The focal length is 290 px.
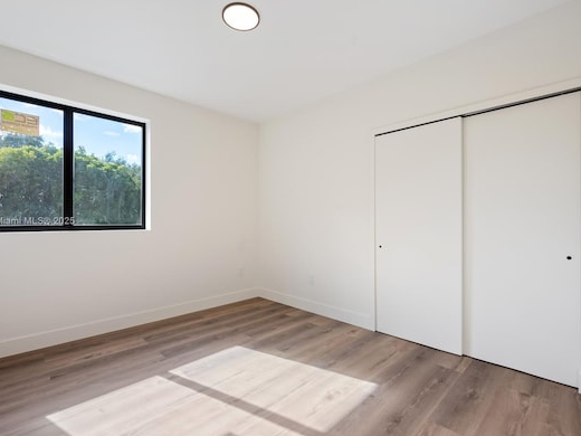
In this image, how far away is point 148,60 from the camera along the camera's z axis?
9.25ft

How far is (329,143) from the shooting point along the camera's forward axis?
369 centimetres

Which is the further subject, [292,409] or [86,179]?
[86,179]

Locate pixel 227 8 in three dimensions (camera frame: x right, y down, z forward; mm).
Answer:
(-461, -1528, 2137)

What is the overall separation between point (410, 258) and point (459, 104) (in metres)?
1.49

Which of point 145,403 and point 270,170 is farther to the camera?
point 270,170

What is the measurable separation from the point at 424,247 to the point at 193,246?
278 cm

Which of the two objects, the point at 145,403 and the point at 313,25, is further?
the point at 313,25

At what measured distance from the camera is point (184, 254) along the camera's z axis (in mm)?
3754

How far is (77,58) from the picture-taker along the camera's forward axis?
108 inches

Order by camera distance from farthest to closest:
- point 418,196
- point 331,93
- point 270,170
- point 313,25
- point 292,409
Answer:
point 270,170
point 331,93
point 418,196
point 313,25
point 292,409

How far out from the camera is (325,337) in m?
3.02

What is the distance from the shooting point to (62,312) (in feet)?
9.20

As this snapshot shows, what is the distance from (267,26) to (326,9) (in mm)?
479

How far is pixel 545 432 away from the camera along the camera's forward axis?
1.65 meters

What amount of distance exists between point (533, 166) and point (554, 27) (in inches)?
39.7

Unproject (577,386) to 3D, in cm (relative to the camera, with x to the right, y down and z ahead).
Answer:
(202, 119, 204)

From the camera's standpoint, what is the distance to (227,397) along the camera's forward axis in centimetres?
198

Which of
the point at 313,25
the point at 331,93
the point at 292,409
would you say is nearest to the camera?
the point at 292,409

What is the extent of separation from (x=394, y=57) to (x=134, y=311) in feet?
12.5

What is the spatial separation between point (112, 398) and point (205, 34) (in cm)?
283

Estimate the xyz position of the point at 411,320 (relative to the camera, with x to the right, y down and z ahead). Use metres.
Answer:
(1.22, 1.03, 2.92)

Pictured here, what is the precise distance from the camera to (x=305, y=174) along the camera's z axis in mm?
3968
